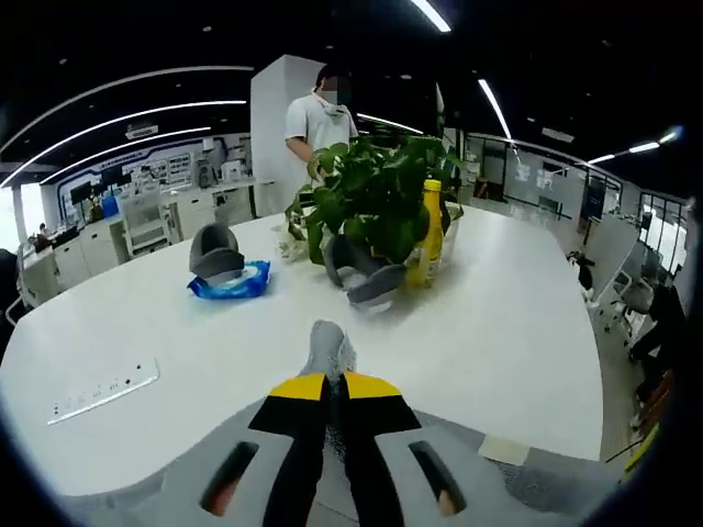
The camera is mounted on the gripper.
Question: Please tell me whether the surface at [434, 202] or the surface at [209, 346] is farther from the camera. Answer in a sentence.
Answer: Between the surface at [434, 202] and the surface at [209, 346], the object deeper in the scene is the surface at [434, 202].

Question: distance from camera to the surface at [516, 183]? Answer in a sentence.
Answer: In camera coordinates, the surface at [516, 183] has a depth of 505.6cm.

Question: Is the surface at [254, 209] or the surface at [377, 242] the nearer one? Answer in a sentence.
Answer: Out of the surface at [254, 209] and the surface at [377, 242], closest to the camera is the surface at [377, 242].

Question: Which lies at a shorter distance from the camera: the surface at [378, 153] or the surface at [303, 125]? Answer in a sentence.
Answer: From the camera's viewpoint, the closer of the surface at [378, 153] and the surface at [303, 125] is the surface at [378, 153].

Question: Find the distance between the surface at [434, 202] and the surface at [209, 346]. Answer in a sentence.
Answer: The actual distance between the surface at [434, 202] and the surface at [209, 346] is close to 44.7cm.

